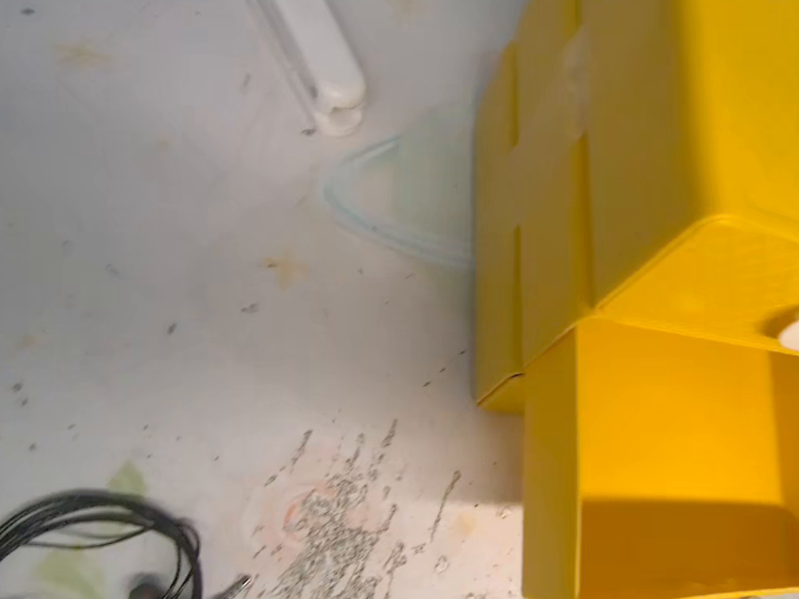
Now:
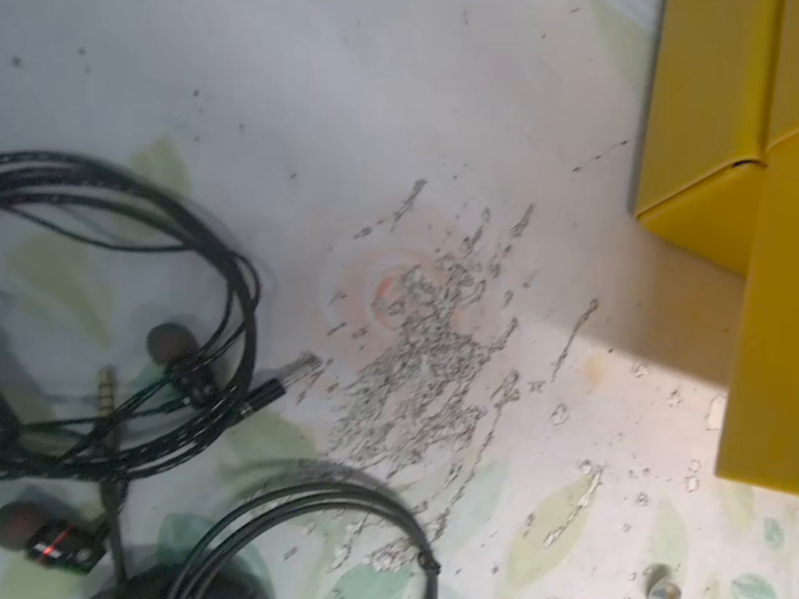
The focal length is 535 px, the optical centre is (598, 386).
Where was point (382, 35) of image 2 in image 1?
[267, 344]
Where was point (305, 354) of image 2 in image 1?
[239, 576]
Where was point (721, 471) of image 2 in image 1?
[523, 594]
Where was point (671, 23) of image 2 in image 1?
[479, 264]
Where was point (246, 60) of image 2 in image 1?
[175, 394]
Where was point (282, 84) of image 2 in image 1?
[201, 401]
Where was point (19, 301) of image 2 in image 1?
[45, 596]
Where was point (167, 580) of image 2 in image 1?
out of view
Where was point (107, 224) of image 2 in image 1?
[95, 530]
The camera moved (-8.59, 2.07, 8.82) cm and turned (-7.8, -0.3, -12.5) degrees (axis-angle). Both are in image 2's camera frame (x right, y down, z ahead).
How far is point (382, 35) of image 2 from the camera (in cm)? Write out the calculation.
In image 1: (267, 344)
Lens distortion: small, but non-square pixels can throw off triangulation
Depth by eye: about 19.3 cm
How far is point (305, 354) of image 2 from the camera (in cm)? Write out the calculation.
In image 1: (239, 576)
Lens distortion: small, but non-square pixels can throw off triangulation
Depth by eye: about 17.9 cm
